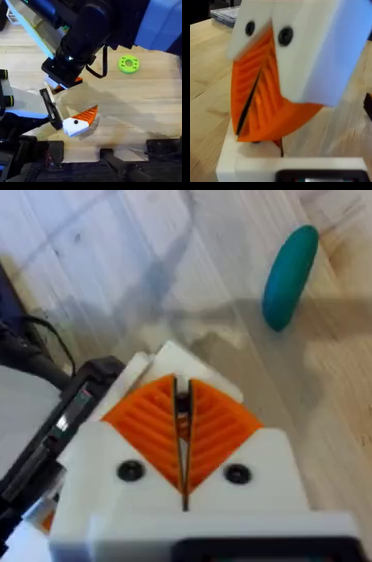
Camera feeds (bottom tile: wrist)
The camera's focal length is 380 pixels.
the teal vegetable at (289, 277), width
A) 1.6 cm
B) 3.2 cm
B
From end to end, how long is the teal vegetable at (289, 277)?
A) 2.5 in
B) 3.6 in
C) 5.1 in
B
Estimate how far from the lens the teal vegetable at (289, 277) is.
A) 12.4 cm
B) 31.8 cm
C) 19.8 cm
B
